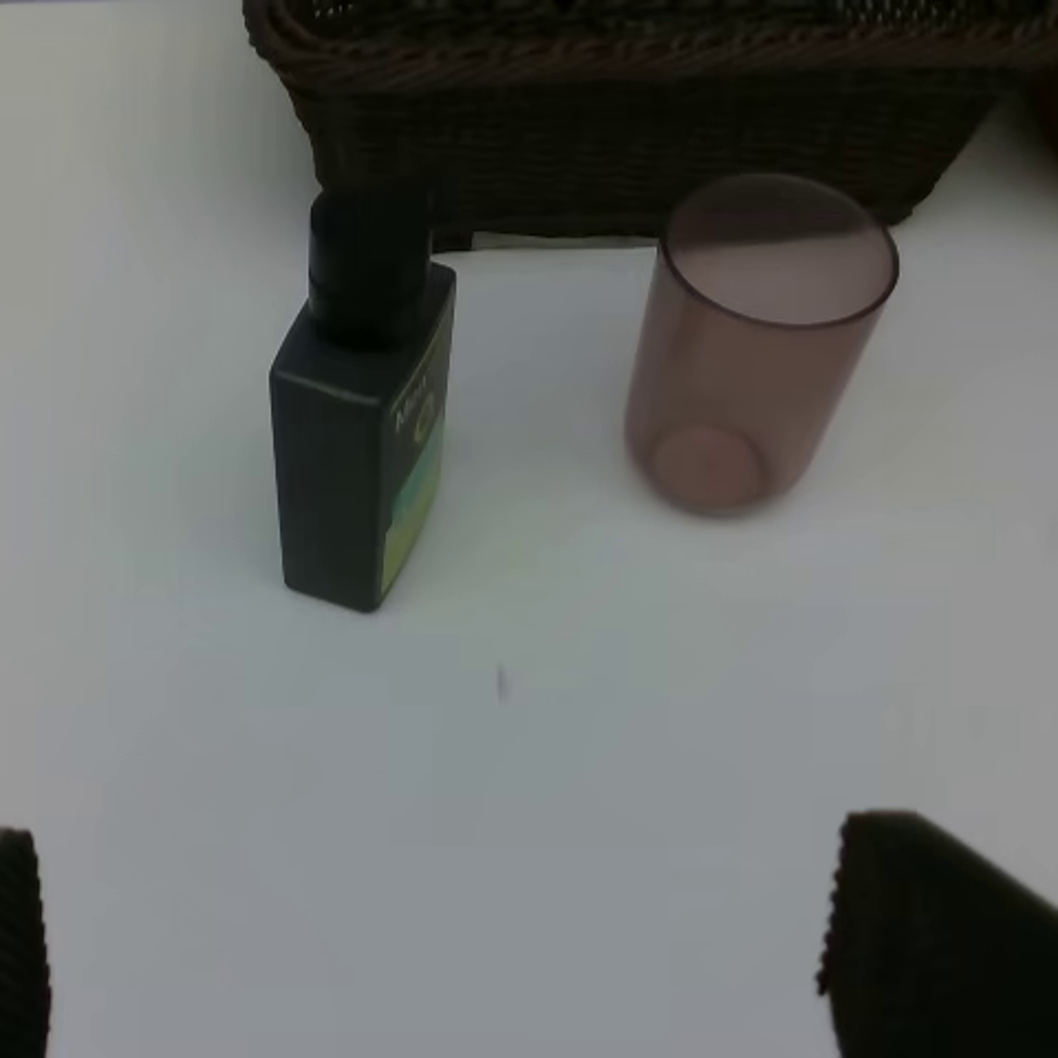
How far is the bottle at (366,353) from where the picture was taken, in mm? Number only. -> 347
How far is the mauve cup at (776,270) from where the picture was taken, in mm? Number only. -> 414
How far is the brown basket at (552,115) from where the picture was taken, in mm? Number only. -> 469
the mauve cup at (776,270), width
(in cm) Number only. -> 6.2
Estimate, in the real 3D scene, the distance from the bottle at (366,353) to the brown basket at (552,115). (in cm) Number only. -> 16.9
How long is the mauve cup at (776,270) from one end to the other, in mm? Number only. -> 108
